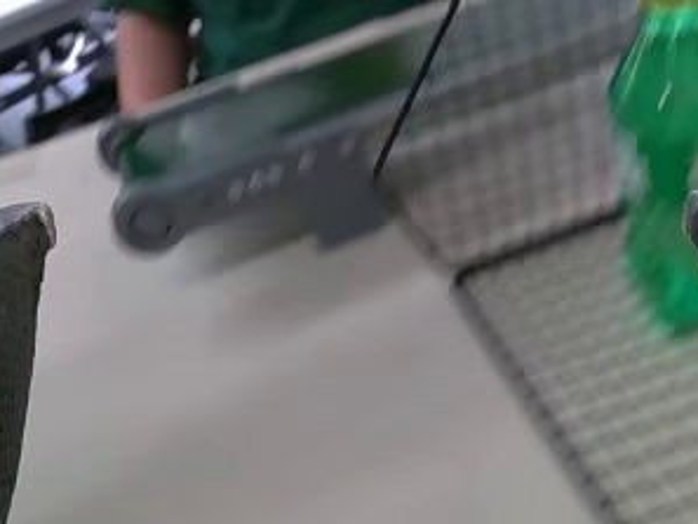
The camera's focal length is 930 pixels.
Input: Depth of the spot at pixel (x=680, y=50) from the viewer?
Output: Its depth is about 32.7 centimetres.
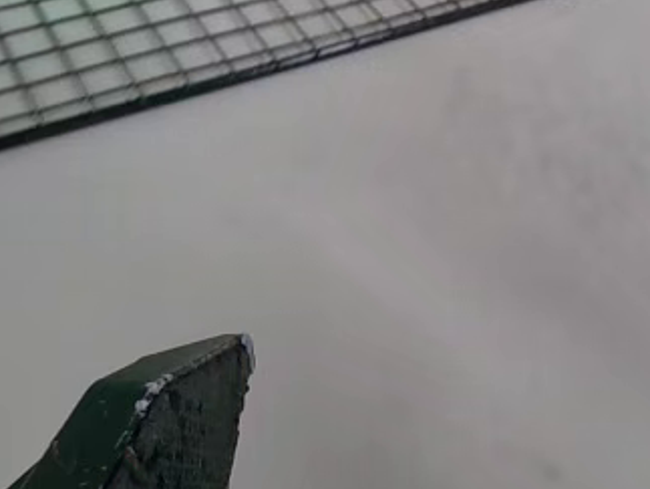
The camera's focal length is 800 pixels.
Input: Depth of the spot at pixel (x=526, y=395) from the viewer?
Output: Its depth is about 15.6 centimetres.
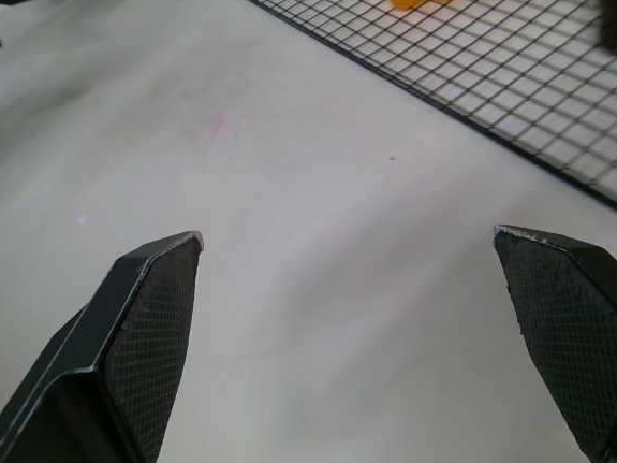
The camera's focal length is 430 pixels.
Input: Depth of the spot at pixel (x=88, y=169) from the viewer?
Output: Its depth is about 26.2 centimetres.
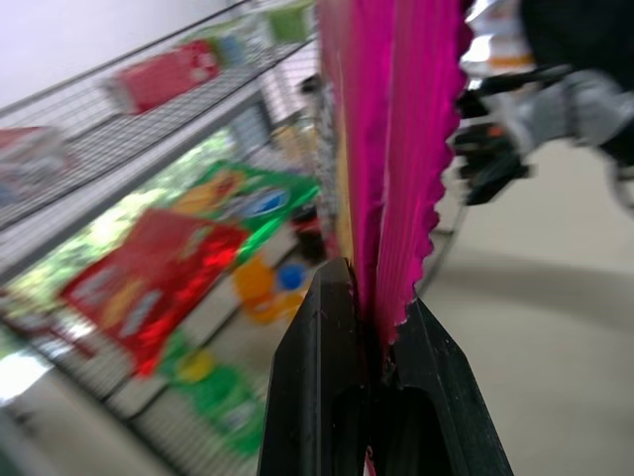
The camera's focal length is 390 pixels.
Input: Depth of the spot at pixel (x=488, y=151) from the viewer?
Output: Its depth is about 37.9 centimetres.
